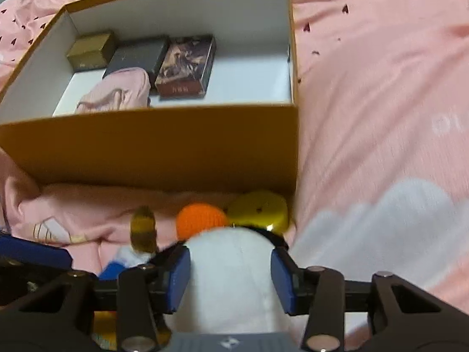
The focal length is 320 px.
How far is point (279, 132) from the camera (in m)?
0.207
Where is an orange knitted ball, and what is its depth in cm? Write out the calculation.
Position in the image: (195, 219)
Opposite edges: (176, 226), (222, 210)
Apparent size = √((222 − 176)² + (226 − 210)²) = 49 px
True size ≈ 3.9 cm
Depth = focal length × true size / apparent size = 320 × 3.9 / 49 = 25.5 cm
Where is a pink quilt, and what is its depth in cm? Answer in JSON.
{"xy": [436, 46], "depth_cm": 24.5}
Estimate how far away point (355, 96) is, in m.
0.248
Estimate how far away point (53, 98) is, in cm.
35.0
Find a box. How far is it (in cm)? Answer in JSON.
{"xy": [233, 139], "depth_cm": 22.1}
